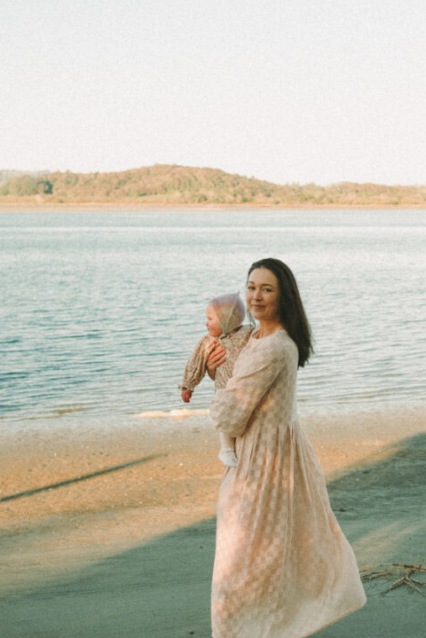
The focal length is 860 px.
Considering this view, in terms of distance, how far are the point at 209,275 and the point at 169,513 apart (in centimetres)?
3424

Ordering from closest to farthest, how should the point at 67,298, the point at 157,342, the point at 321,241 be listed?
the point at 157,342
the point at 67,298
the point at 321,241

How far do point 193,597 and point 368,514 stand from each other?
2.34 metres

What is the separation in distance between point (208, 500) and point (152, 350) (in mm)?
11217

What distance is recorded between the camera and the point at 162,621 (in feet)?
14.9

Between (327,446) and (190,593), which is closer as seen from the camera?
(190,593)

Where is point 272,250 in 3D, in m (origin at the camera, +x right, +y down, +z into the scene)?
(4.29, -4.90, 61.06)

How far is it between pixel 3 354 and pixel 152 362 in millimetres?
3612

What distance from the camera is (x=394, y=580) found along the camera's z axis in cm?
495

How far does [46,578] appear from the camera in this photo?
5480 mm

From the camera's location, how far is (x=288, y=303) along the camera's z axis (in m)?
3.64

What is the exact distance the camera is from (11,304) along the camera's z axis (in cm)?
2910

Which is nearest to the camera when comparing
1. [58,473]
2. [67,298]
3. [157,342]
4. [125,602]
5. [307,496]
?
[307,496]

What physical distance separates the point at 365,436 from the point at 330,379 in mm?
4260

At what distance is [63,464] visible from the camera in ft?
30.5

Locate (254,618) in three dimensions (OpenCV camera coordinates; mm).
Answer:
(174, 1261, 3619)

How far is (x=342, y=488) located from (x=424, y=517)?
1.31 m

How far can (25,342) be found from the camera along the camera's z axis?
806 inches

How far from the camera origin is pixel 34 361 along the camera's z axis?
57.4 feet

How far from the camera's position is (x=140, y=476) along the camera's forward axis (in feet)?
28.3

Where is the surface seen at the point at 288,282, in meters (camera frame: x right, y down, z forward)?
(0.33, -0.16, 3.65)

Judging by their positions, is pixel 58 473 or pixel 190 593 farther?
pixel 58 473

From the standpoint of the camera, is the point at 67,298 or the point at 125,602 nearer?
the point at 125,602
